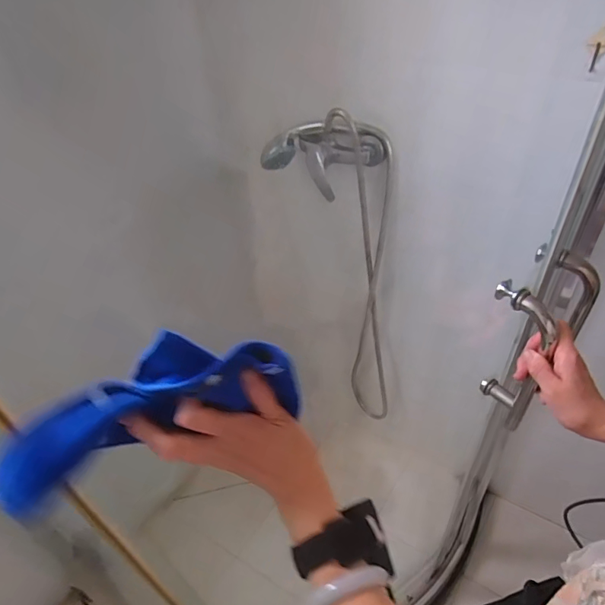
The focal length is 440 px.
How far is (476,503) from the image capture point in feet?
3.537

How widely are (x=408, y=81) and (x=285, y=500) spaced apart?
0.707 meters

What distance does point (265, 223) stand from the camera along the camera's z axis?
106.3cm

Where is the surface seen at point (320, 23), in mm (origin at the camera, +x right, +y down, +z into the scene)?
(32, -419, 760)

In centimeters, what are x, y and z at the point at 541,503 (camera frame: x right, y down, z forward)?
(67.3, 56.6, 112.9)

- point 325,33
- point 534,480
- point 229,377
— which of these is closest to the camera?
point 229,377

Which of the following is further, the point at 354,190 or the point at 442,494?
the point at 442,494

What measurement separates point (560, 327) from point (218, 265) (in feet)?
2.742

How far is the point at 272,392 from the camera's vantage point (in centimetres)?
35.5

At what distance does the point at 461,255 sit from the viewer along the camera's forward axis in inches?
40.75

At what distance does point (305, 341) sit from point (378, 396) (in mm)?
280

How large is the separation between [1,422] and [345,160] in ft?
2.325

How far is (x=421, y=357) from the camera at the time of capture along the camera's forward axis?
4.108 ft

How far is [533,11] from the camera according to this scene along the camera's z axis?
2.006 feet

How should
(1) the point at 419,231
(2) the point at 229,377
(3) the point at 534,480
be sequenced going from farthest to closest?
1. (3) the point at 534,480
2. (1) the point at 419,231
3. (2) the point at 229,377

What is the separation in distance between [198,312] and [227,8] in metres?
0.611

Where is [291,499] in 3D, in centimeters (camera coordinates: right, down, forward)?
(-0.9, 16.3, 34.5)

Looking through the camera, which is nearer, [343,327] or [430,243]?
[430,243]

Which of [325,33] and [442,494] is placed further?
[442,494]

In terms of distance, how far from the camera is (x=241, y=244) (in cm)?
109.6

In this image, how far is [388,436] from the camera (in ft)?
4.454

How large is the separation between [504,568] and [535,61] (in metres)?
1.160

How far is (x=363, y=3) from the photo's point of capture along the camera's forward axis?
2.330 ft
